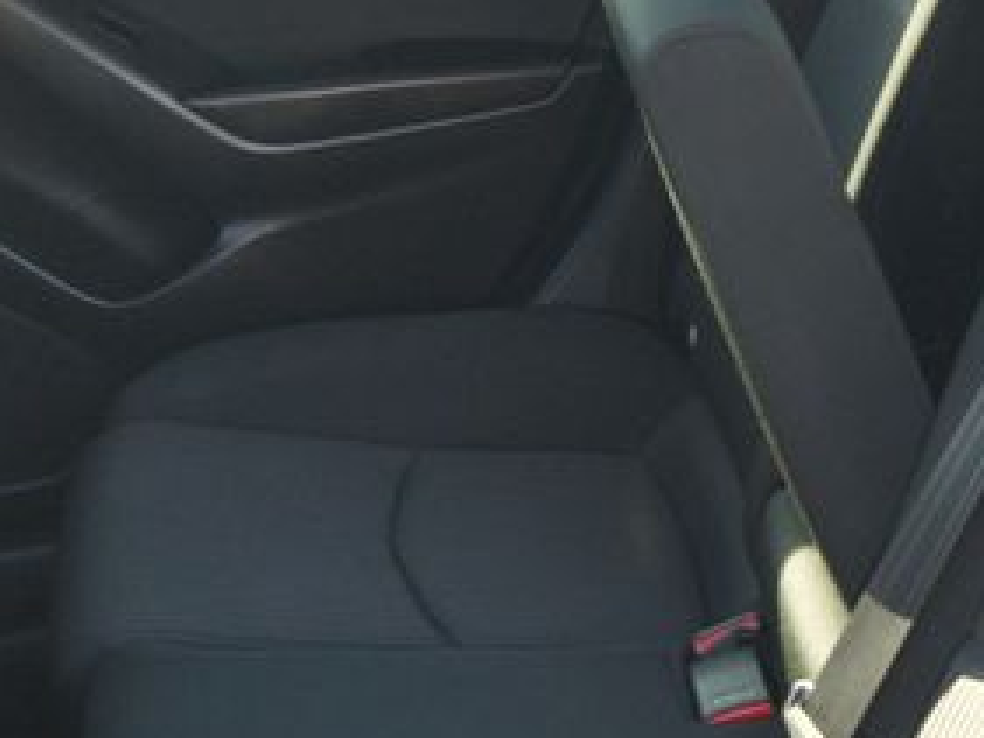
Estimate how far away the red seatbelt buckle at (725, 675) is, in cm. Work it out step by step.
Edge pixels: (735, 615), (735, 724)
Physical size ~ 7.7 cm
Size in the image = 724 - 615 = 109 px
Focal length ~ 2670 px
Distance from the camera = focal length * physical size / size in the image = 2670 * 7.7 / 109 = 188.6 cm
